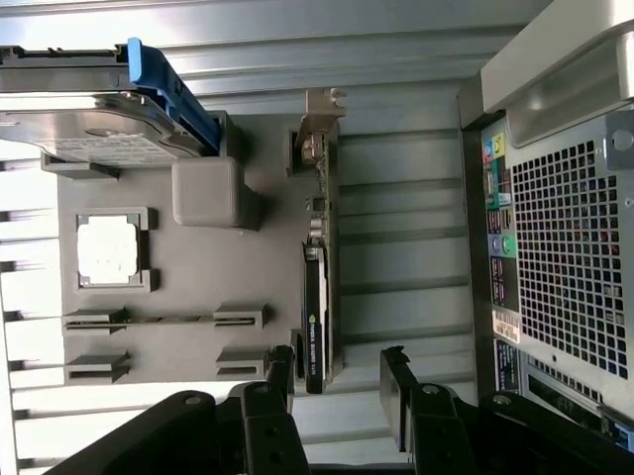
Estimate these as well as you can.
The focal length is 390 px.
Depth estimate for pixel (x=77, y=427), please. (in inches) -> 12.4 inches.
Pixel (x=376, y=88) vs pixel (x=308, y=115), which is nearer the lens? -> Pixel (x=308, y=115).
Check which of pixel (x=50, y=92) and pixel (x=33, y=323) is farther from the camera. -> Pixel (x=33, y=323).
What is the depth value of pixel (x=149, y=223)? (in inches) -> 11.6 inches.
